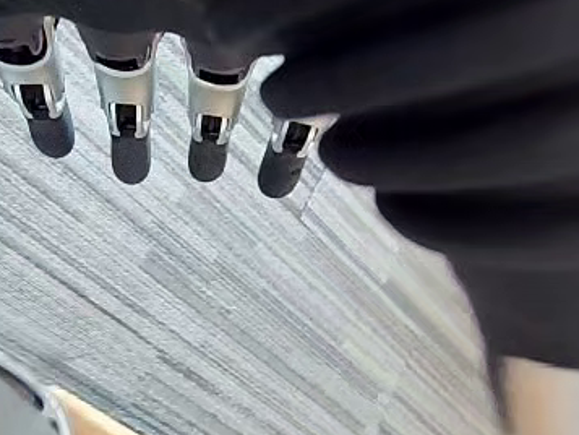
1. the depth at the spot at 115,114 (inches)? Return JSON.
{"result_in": 6.6}
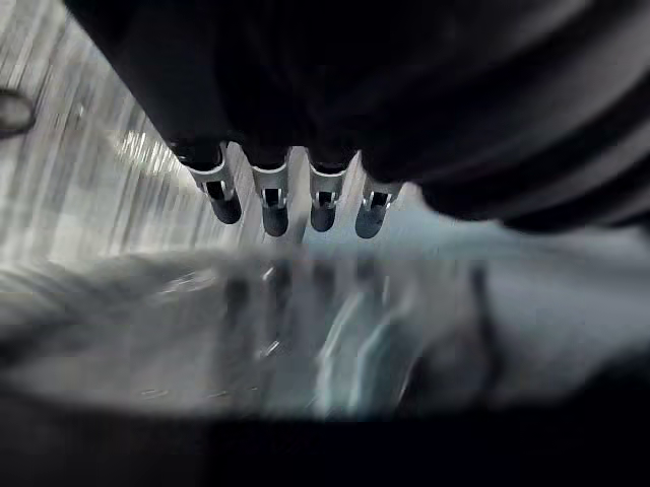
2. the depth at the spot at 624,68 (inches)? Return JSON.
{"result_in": 1.8}
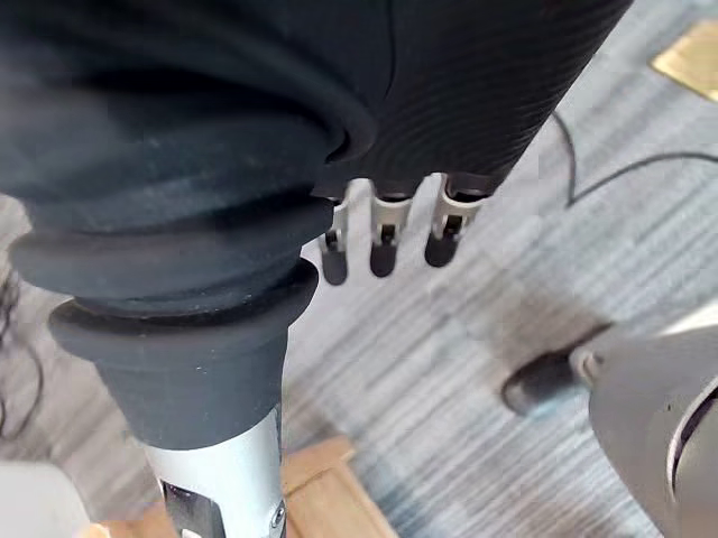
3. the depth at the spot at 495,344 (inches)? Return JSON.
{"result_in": 22.8}
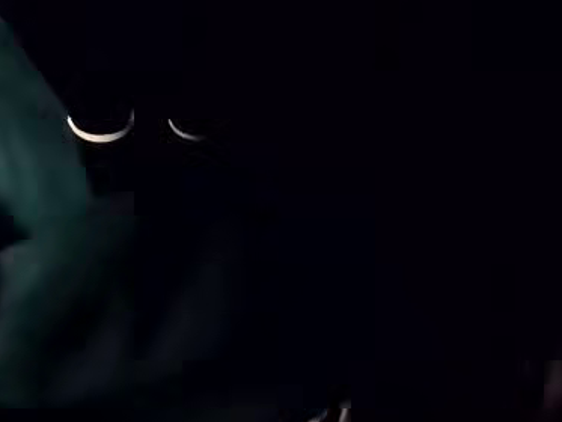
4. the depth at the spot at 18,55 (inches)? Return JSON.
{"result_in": 3.7}
